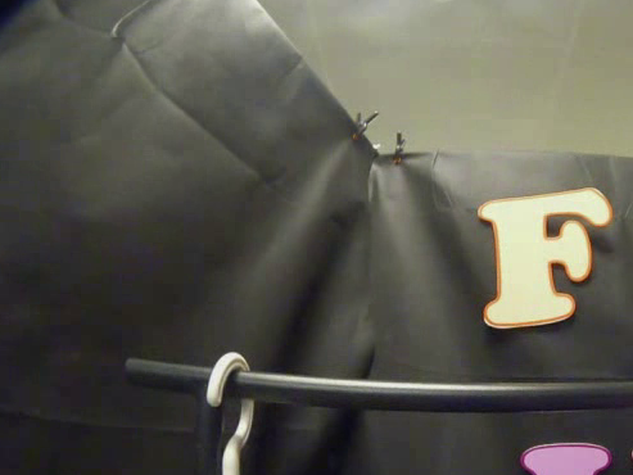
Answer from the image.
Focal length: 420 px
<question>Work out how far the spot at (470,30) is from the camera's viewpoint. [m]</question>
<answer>1.546 metres</answer>
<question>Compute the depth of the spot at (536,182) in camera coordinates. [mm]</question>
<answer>779 millimetres</answer>
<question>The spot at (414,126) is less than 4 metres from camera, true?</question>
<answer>yes</answer>
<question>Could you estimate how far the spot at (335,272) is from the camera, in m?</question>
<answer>0.688 metres</answer>
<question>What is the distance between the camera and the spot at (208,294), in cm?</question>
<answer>46.1 centimetres</answer>
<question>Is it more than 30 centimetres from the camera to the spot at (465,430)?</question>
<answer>yes</answer>
